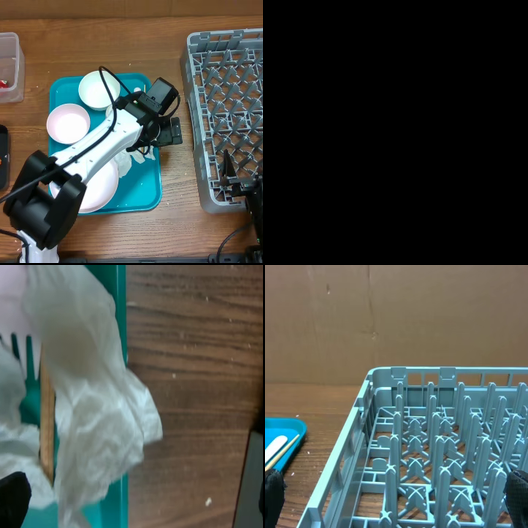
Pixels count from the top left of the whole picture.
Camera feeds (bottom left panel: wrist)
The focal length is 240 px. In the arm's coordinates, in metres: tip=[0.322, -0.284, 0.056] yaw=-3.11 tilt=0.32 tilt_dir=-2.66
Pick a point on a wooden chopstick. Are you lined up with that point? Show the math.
Wooden chopstick: at (45, 422)
Spot straight below the gripper: (131, 458)
Offset right in the picture: about -0.040 m
Offset up in the picture: about 0.008 m
Picture right, in the arm's axes = (cos(yaw), sin(yaw)) = (cos(-3.11), sin(-3.11)) = (-1.000, -0.032)
Picture up, in the arm's axes = (-sin(yaw), cos(yaw)) = (0.032, -1.000)
Move = offset right * picture right + offset up * picture up = -0.040 * (-1.000, -0.032) + 0.008 * (0.032, -1.000) = (0.040, -0.007) m
New position = tip + move = (0.322, -0.284) + (0.040, -0.007) = (0.362, -0.291) m
Length of the move = sqrt(0.040^2 + (-0.007)^2) = 0.041 m
Lined up (within 0.02 m)? 0.041 >= 0.02, so no
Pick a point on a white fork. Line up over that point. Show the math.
White fork: at (1, 302)
Spot straight below the gripper: (131, 458)
Offset right in the picture: about -0.051 m
Offset up in the picture: about 0.069 m
Picture right, in the arm's axes = (cos(yaw), sin(yaw)) = (cos(-3.11), sin(-3.11)) = (-1.000, -0.032)
Picture up, in the arm's axes = (-sin(yaw), cos(yaw)) = (0.032, -1.000)
Move = offset right * picture right + offset up * picture up = -0.051 * (-1.000, -0.032) + 0.069 * (0.032, -1.000) = (0.053, -0.067) m
New position = tip + move = (0.322, -0.284) + (0.053, -0.067) = (0.375, -0.351) m
Length of the move = sqrt(0.053^2 + (-0.067)^2) = 0.085 m
Lined up before moving (within 0.02 m)? 0.085 >= 0.02, so no
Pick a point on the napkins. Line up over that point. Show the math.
Napkins: at (93, 392)
Spot straight below the gripper: (131, 458)
Offset right in the picture: about -0.015 m
Offset up in the picture: about 0.031 m
Picture right, in the arm's axes = (cos(yaw), sin(yaw)) = (cos(-3.11), sin(-3.11)) = (-1.000, -0.032)
Picture up, in the arm's axes = (-sin(yaw), cos(yaw)) = (0.032, -1.000)
Move = offset right * picture right + offset up * picture up = -0.015 * (-1.000, -0.032) + 0.031 * (0.032, -1.000) = (0.016, -0.031) m
New position = tip + move = (0.322, -0.284) + (0.016, -0.031) = (0.338, -0.315) m
Length of the move = sqrt(0.016^2 + (-0.031)^2) = 0.035 m
Lined up before moving (within 0.02 m)? 0.035 >= 0.02, so no
